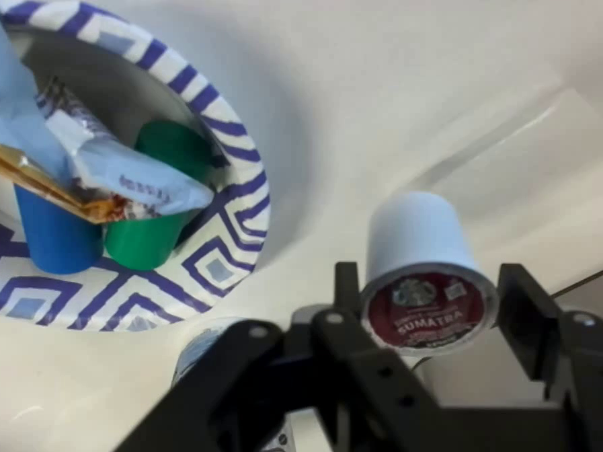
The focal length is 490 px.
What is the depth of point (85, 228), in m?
0.21
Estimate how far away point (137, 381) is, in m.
0.32
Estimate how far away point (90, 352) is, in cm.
29.7
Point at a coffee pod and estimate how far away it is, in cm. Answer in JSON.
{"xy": [428, 294], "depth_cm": 16.5}
